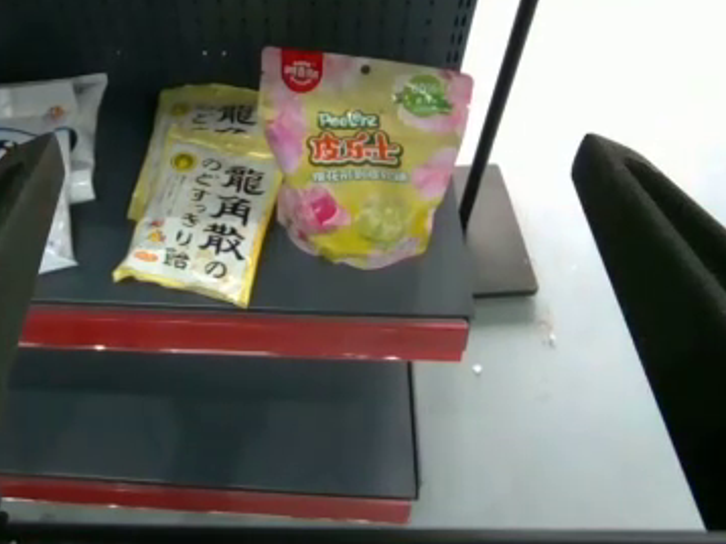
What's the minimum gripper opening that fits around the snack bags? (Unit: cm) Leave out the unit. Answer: 12.1
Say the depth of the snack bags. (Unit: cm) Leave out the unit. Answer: 66.1
